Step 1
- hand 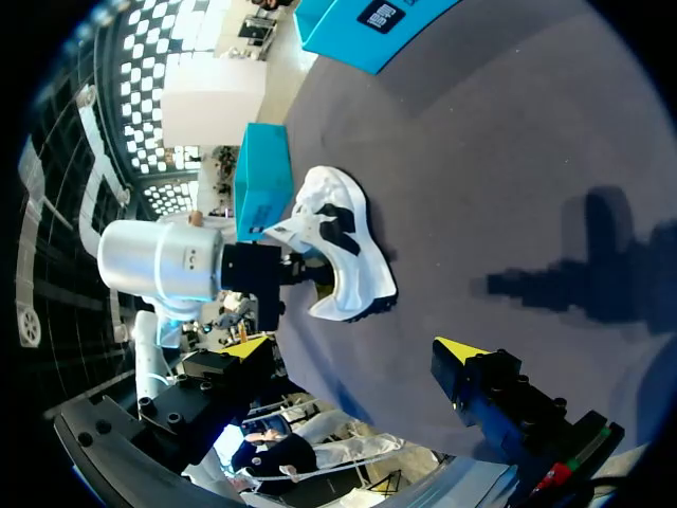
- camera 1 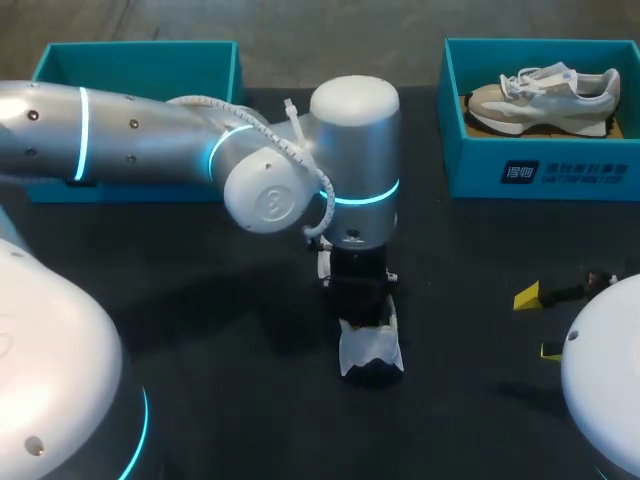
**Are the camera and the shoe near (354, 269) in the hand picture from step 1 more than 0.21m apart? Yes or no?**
Yes.

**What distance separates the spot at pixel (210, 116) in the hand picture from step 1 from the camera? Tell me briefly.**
Approximately 3.842m.

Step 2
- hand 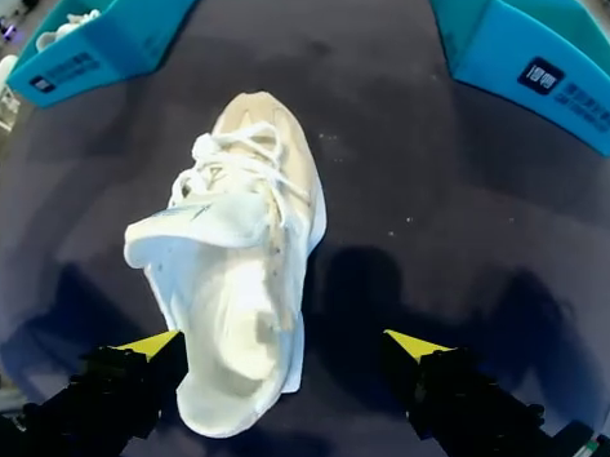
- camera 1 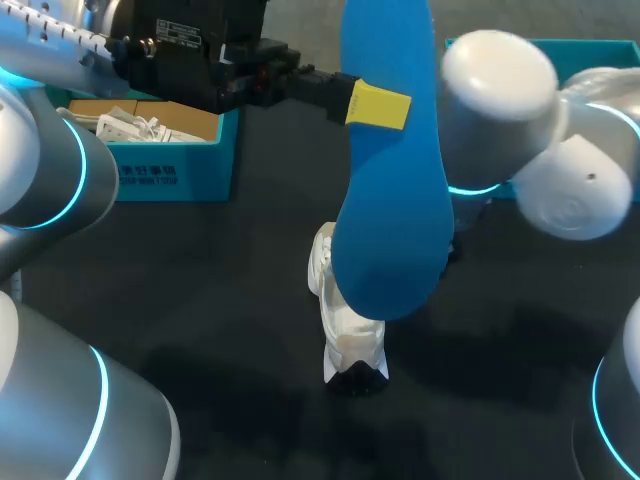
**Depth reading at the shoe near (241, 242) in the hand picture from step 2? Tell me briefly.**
Roughly 0.113m from the viewpoint.

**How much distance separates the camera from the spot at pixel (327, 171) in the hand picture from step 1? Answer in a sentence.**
It's 0.362m away.

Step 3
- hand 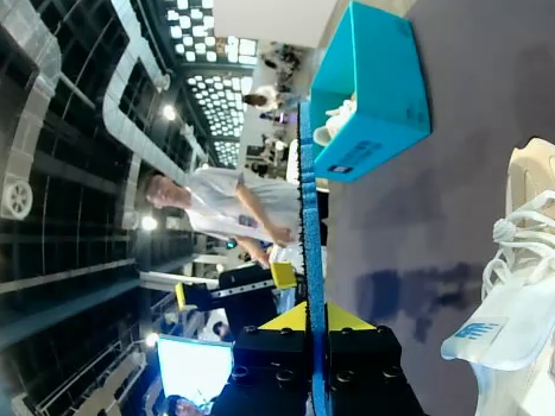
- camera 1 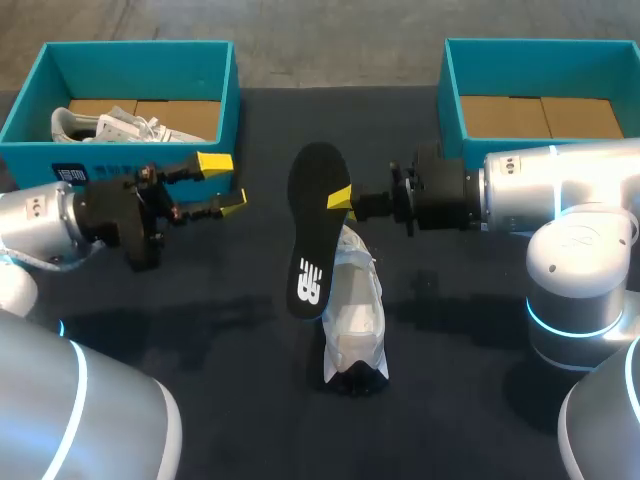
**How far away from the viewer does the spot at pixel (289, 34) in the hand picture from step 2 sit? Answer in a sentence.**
The spot at pixel (289, 34) in the hand picture from step 2 sits about 0.300m away.

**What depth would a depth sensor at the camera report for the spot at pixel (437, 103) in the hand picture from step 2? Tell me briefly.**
Somewhere near 0.267m.

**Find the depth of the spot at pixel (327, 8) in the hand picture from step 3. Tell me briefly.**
Depth: 4.104m.

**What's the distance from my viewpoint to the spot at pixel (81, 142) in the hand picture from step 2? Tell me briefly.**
Approximately 0.306m.

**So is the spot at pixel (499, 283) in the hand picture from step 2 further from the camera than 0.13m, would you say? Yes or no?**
Yes.

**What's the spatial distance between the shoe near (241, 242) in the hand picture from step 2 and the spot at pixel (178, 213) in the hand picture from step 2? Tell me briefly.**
Roughly 0.031m in a straight line.

